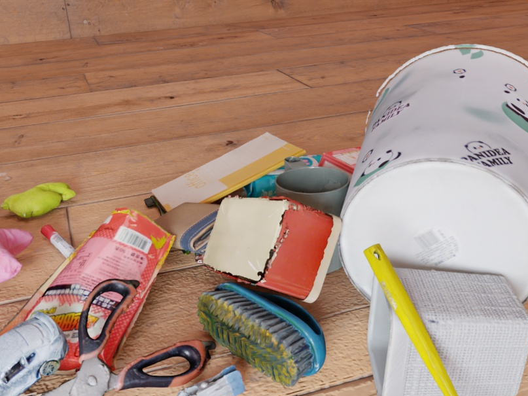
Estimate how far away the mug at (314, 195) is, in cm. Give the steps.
Edge pixels: (336, 169), (327, 273)
Physical size parallel to the image plane ≈ 12.3 cm
Size in the image = sqrt((336 - 327)^2 + (273 - 169)^2) = 104 px
Focal length ≈ 600 px
Distance from the camera = focal length * physical size / size in the image = 600 * 12.3 / 104 = 71.0 cm
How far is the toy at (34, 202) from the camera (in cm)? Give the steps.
Edge pixels: (5, 209), (68, 184)
Physical size parallel to the image plane ≈ 10.0 cm
Size in the image = sqrt((68 - 5)^2 + (209 - 184)^2) = 68 px
Distance from the camera = focal length * physical size / size in the image = 600 * 10.0 / 68 = 88.2 cm
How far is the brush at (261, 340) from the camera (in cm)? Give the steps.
Edge pixels: (202, 292), (319, 369)
Physical size parallel to the image plane ≈ 12.9 cm
Size in the image = sqrt((319 - 202)^2 + (369 - 292)^2) = 140 px
Distance from the camera = focal length * physical size / size in the image = 600 * 12.9 / 140 = 55.3 cm
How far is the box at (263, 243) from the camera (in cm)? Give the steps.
Edge pixels: (214, 222), (331, 261)
Physical size parallel to the image plane ≈ 12.2 cm
Size in the image = sqrt((331 - 214)^2 + (261 - 222)^2) = 123 px
Distance from the camera = focal length * physical size / size in the image = 600 * 12.2 / 123 = 59.5 cm
